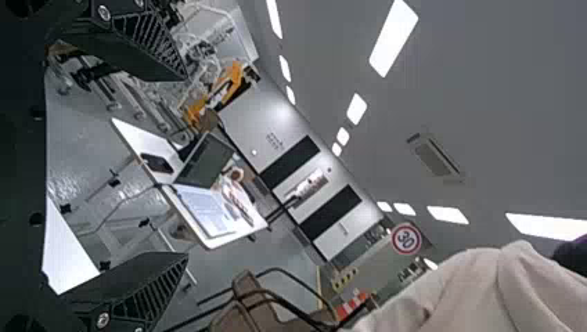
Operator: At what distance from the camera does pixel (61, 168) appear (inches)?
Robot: The depth is 76.7 in.
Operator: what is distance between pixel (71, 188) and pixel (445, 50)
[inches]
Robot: Estimated: 117.9 in.
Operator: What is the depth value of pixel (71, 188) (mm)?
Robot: Around 1891 mm.
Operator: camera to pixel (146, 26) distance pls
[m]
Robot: 0.135 m from the camera.
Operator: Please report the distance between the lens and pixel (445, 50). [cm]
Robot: The depth is 254.8 cm.
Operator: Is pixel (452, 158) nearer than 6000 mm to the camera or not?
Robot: Yes.
